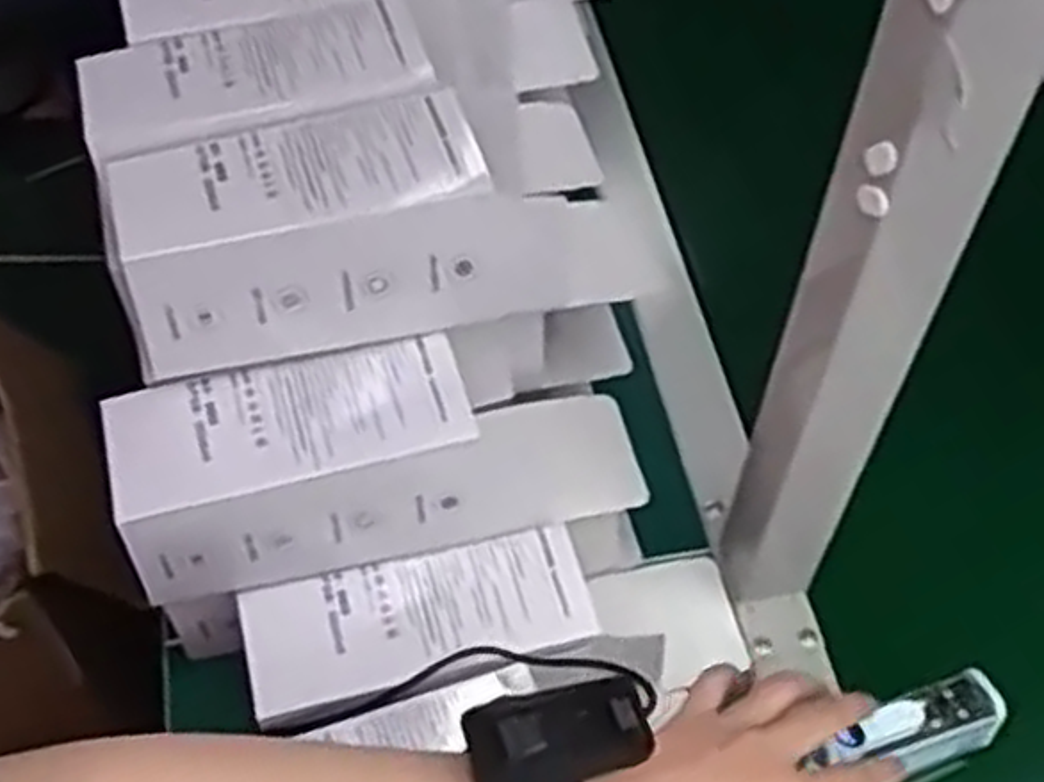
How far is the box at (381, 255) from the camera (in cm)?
57.3
